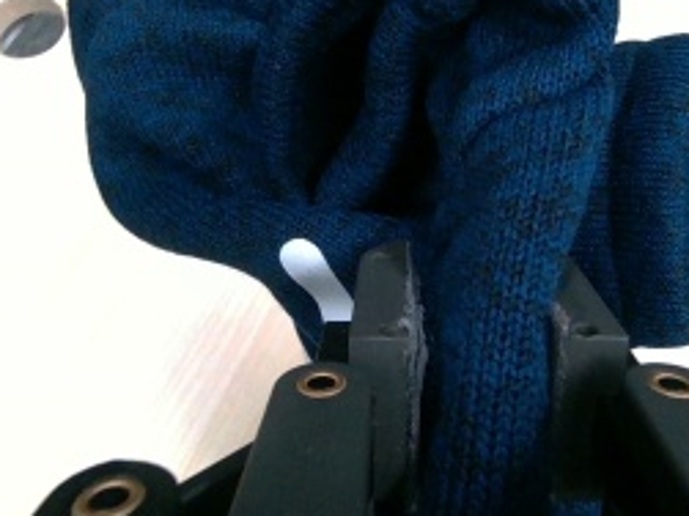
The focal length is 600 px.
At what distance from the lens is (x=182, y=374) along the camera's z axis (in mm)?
341

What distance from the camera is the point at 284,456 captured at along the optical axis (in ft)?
0.20

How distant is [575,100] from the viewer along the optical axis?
3.24 inches

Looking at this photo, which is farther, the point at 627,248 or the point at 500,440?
the point at 627,248

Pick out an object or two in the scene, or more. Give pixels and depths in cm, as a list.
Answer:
- small white tag [311,275]: 11.5 cm
- garment [377,100]: 10.6 cm

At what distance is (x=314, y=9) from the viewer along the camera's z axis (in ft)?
0.33

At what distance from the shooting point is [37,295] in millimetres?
355

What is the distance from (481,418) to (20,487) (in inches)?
12.78

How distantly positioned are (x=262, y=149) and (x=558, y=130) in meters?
0.06

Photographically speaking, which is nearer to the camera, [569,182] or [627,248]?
[569,182]

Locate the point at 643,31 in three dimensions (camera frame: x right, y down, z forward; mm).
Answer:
(214, -162, 401)

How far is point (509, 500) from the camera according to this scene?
0.08 m

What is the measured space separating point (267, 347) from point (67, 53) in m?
0.23

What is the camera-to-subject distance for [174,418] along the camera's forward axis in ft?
1.10

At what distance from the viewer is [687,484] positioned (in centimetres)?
5.3

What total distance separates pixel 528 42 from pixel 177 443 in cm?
30.1

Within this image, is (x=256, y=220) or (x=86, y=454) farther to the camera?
(x=86, y=454)

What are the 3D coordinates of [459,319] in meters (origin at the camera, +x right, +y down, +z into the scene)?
(0.016, 0.008, 0.081)
